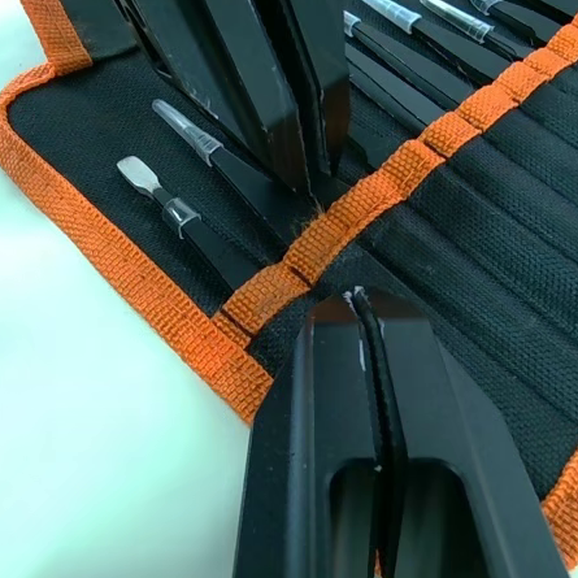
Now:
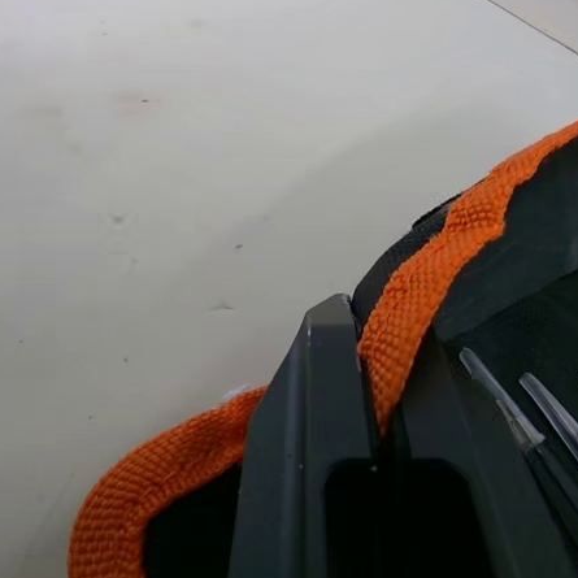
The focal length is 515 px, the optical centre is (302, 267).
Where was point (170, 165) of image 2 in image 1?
out of view
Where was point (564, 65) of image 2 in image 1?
out of view
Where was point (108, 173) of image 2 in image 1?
out of view
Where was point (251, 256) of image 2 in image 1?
out of view
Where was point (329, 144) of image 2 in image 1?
out of view
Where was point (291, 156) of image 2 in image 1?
out of view
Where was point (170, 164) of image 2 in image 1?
out of view
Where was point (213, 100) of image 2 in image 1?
out of view
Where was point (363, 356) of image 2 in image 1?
on the gripper
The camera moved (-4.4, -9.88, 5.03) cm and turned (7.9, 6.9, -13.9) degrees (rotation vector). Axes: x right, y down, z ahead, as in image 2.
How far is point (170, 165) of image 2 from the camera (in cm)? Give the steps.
Same point in image 1: out of view, so can't triangulate
Depth ≈ 14.5 cm
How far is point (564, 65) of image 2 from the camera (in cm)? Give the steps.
Same point in image 1: out of view, so can't triangulate
Depth ≈ 25.3 cm
